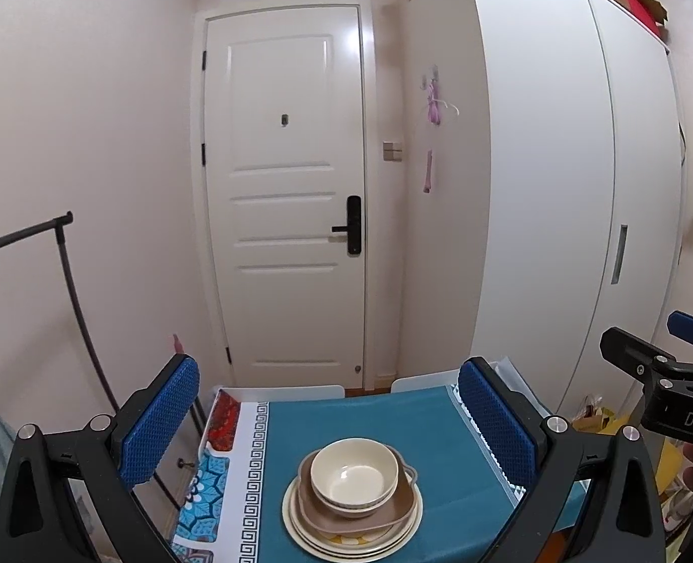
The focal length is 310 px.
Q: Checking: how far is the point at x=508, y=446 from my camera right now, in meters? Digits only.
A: 0.071
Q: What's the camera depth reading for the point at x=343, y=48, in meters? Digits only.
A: 1.037
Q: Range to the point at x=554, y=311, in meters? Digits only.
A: 0.669
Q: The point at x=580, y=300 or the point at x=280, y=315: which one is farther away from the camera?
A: point at x=280, y=315
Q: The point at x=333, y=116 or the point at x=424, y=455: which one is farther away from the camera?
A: point at x=333, y=116
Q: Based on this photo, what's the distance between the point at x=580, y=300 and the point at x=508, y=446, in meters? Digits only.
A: 0.826
